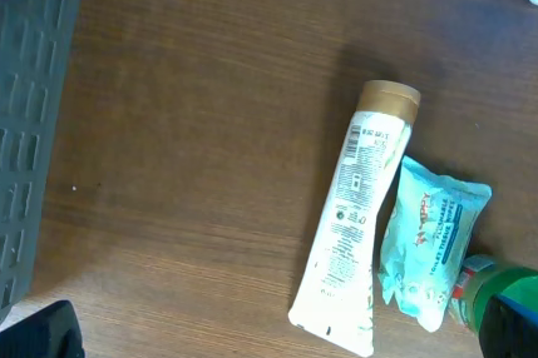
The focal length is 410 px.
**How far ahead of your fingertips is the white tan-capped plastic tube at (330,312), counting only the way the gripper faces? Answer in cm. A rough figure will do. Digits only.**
17

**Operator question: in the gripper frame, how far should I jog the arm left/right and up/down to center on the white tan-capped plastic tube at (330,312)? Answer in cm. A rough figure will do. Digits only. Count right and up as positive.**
(+4, -17)

